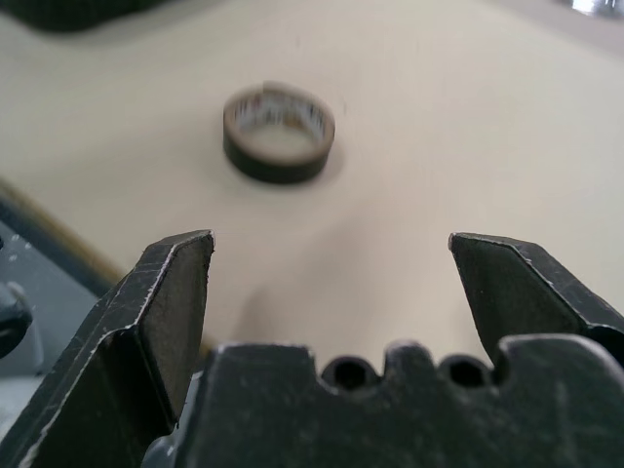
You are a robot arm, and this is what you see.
Q1. Checking: how far is the black tape roll at pixel (271, 104) from my camera right now?
A: 188 mm B: 276 mm
A1. A

Q2. Tell me the width of the black tape roll at pixel (271, 104) in the real world.
A: 28 mm B: 90 mm C: 50 mm
A2. C

